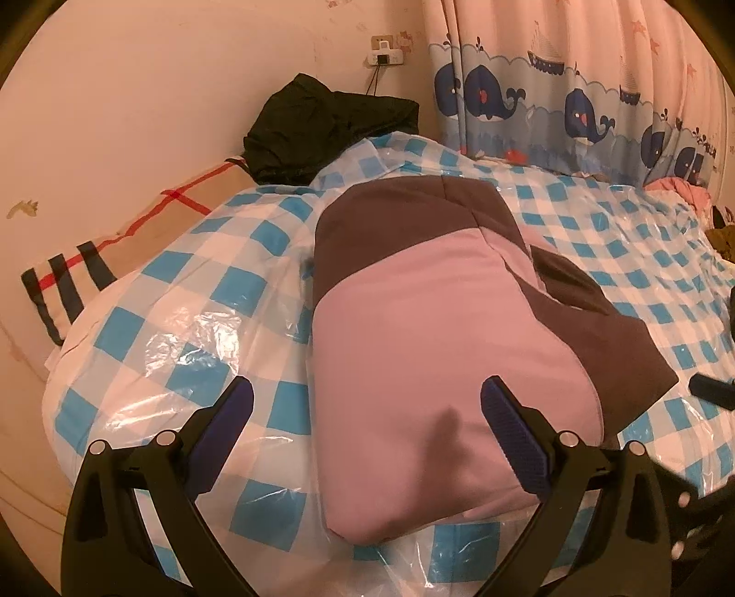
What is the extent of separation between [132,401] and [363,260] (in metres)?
0.27

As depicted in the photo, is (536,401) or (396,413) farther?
(396,413)

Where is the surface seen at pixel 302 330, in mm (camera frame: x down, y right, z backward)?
(37, -79, -348)

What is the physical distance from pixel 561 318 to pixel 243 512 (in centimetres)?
29.0

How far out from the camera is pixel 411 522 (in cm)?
12.5

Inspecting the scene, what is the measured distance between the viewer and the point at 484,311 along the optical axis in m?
0.18

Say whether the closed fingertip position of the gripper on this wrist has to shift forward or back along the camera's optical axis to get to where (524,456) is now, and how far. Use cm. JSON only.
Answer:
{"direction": "back", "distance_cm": 5.7}

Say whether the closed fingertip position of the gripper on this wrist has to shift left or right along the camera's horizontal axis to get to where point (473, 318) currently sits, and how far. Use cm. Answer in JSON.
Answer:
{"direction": "right", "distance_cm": 7.0}

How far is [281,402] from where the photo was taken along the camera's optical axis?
10.84 inches

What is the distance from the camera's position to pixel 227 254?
0.35m

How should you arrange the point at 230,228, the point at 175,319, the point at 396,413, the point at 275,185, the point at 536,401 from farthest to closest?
the point at 275,185 → the point at 230,228 → the point at 175,319 → the point at 396,413 → the point at 536,401

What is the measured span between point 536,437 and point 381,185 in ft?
0.96

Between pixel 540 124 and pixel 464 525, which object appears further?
pixel 540 124

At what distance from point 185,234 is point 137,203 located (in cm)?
16.7

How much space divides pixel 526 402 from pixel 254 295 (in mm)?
314

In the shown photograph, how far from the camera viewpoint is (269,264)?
37.6 centimetres

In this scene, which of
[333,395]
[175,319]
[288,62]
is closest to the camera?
[333,395]

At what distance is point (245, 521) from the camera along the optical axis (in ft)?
0.55

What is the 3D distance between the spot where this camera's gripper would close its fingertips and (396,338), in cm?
5.8

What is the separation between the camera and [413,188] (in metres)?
0.28

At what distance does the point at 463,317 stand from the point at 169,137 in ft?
2.10

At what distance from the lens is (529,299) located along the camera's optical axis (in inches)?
7.26

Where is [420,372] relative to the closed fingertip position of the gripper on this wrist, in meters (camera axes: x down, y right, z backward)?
(0.007, 0.033, -0.032)

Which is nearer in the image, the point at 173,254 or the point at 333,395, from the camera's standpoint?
the point at 333,395

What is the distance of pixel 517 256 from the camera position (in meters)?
0.23

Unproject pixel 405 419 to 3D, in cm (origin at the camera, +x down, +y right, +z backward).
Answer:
(6.7, 2.3, -15.1)

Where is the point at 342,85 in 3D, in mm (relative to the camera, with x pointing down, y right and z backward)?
(-881, -92, -916)
